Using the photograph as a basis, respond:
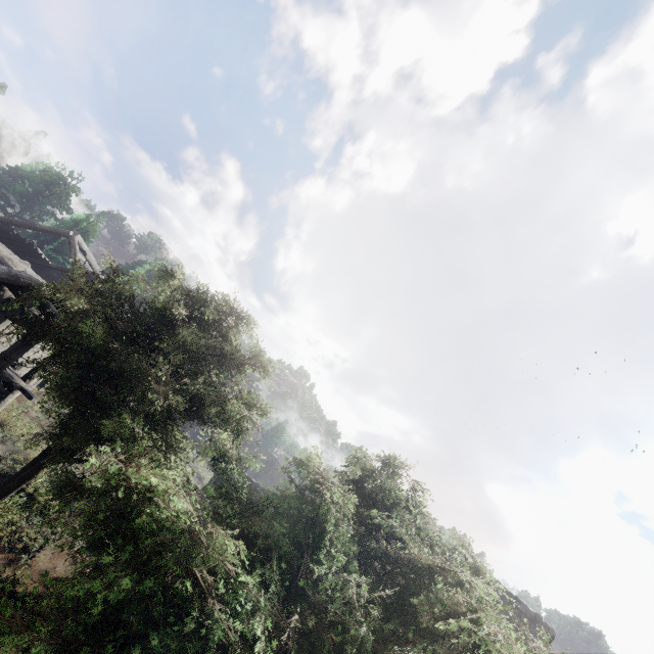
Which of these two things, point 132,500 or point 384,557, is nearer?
point 132,500

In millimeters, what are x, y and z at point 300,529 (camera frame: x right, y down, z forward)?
(-374, 2910, 4691)

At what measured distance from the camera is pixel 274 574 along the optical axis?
12.7 ft

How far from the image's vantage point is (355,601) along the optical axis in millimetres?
4078

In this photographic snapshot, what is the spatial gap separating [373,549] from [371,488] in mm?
1257

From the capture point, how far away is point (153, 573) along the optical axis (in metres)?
2.80

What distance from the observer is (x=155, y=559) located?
2750 millimetres

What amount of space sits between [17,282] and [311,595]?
1110 cm

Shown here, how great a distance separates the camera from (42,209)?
3247cm

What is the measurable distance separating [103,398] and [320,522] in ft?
20.6

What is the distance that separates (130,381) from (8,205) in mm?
35609

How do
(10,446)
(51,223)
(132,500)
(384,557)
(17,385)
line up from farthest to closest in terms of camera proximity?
(51,223) > (10,446) > (17,385) > (384,557) > (132,500)

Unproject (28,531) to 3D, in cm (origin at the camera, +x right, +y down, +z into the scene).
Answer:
(-905, 621, 991)

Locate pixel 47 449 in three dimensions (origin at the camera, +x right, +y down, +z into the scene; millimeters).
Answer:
(-8453, 3694, 9891)

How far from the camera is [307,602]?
468 centimetres

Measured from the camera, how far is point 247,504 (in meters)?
4.81

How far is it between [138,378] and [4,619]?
6148mm

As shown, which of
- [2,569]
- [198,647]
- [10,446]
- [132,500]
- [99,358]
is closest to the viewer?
[198,647]

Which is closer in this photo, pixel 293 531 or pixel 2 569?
pixel 293 531

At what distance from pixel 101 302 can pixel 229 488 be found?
7.85 metres

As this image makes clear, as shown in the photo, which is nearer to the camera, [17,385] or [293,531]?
[293,531]

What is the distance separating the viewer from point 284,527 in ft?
15.5

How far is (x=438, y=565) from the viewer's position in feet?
20.6
